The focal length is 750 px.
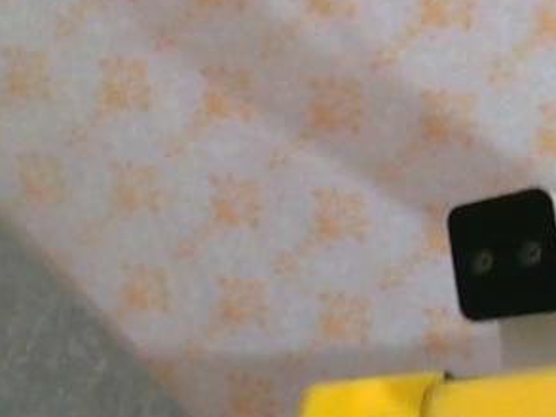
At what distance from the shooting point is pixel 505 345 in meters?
0.244

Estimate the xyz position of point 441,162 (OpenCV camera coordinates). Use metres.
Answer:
(0.137, -0.039, 0.622)

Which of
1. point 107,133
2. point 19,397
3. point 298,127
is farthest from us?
point 107,133

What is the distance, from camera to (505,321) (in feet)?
0.807

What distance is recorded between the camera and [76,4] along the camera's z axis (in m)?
0.670

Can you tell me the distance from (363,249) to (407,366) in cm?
11.6

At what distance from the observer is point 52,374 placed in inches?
22.92

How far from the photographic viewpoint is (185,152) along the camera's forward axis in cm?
67.4

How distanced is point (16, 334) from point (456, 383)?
497mm

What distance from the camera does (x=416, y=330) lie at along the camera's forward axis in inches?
25.79

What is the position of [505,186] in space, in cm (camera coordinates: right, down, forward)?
(19.0, -1.8, 61.3)

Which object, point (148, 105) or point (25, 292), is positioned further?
point (148, 105)

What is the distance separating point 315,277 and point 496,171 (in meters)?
0.182

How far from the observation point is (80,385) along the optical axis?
1.957 feet

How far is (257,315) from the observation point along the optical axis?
0.688 meters

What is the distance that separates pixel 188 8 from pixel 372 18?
6.17 inches

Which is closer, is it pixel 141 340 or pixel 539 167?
pixel 539 167

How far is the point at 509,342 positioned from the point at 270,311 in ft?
1.480

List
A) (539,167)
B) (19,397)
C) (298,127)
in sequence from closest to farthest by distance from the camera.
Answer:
1. (19,397)
2. (539,167)
3. (298,127)

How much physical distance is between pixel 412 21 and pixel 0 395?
0.422m

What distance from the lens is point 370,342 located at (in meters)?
0.667

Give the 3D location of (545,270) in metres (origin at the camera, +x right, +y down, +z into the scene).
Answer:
(0.084, 0.019, 0.230)
